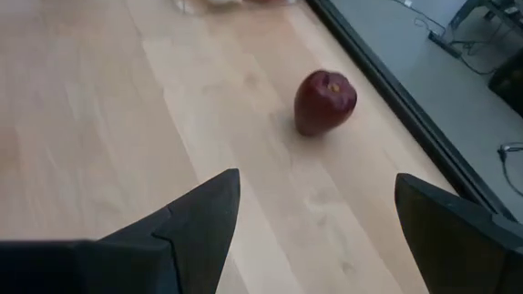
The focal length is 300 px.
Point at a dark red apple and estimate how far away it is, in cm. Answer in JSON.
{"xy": [324, 104], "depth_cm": 32.6}
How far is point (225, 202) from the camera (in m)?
0.088
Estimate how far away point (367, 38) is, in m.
2.054
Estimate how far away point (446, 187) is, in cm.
39.9
